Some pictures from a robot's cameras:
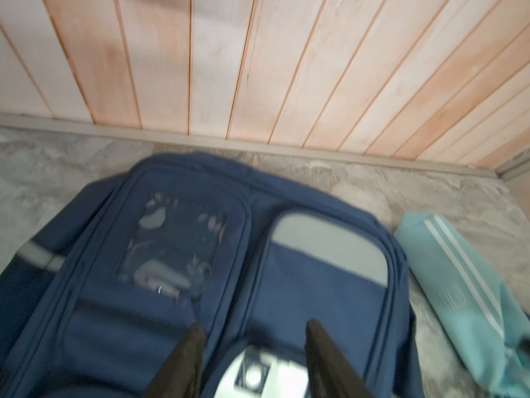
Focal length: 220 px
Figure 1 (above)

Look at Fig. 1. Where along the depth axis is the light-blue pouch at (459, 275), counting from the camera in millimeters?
316
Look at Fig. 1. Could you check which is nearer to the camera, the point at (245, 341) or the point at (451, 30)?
point at (245, 341)
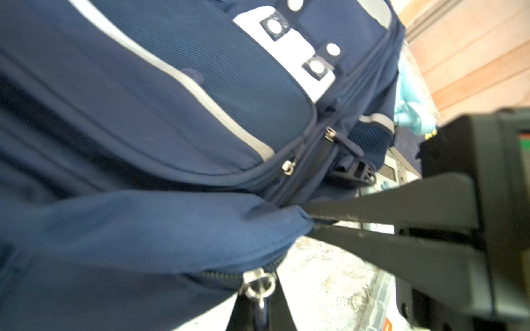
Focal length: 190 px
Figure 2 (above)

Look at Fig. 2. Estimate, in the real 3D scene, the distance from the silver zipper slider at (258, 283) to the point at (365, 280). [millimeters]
219
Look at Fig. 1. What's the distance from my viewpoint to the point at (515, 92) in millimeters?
403
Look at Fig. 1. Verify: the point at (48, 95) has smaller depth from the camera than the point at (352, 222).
no
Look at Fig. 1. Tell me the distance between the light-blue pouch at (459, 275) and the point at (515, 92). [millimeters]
322
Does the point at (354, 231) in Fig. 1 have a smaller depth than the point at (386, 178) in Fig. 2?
yes
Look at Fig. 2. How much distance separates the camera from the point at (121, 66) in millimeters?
88
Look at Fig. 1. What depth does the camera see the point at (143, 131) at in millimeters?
341
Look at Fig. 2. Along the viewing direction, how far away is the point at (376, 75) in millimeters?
206
